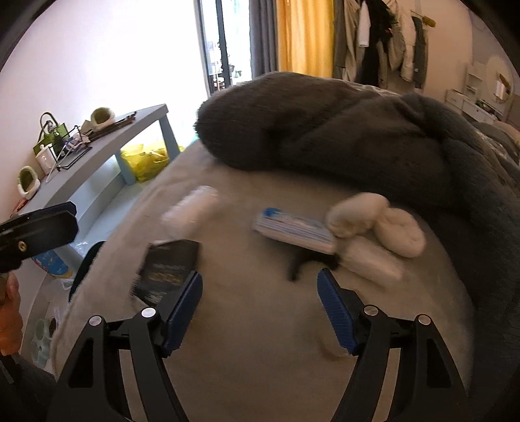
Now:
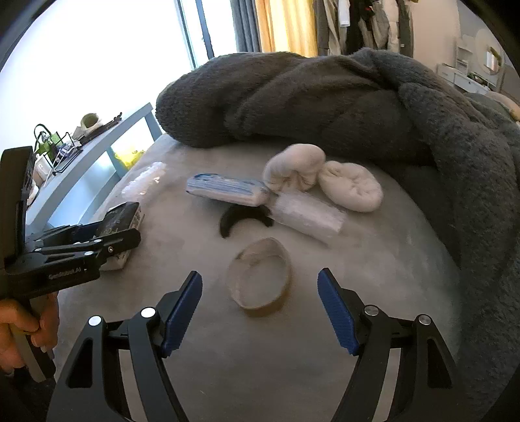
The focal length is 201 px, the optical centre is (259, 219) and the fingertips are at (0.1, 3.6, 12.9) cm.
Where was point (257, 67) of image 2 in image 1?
[320, 96]
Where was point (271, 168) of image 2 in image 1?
[341, 214]
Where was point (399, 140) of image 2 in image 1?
[440, 191]
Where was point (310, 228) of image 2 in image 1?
[377, 276]
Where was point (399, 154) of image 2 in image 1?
[437, 202]
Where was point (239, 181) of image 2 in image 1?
[310, 224]
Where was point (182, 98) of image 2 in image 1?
[237, 114]
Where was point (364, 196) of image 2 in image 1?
[413, 244]
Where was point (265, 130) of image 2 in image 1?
[323, 165]
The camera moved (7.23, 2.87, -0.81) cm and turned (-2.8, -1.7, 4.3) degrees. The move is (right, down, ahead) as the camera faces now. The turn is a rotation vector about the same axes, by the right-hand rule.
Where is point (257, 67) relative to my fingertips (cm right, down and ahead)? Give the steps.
Same point in image 1: (320, 96)
Lens distortion: too large to triangulate
Estimated depth ~ 21.2 cm
Right of the camera ~ -0.3 cm
Down from the camera ~ -20.4 cm
From the fingertips = (right, down, depth) - fingertips = (-0.3, -20.4, 21.2) - (0.1, 3.6, 12.9) = (-0.4, -24.0, 8.3) cm
Would the fingertips close on that exact spot? no
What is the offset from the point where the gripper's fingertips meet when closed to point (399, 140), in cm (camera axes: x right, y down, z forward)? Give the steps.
Same point in image 1: (440, 191)
Lens distortion: too large to triangulate
Estimated depth ~ 17.4 cm
Right of the camera ~ 15.9 cm
Down from the camera ~ -9.0 cm
From the fingertips = (right, down, depth) - fingertips = (15.9, -9.0, 17.4) - (0.1, 3.6, 12.9) = (15.8, -12.6, 4.5) cm
Would the fingertips close on that exact spot? no
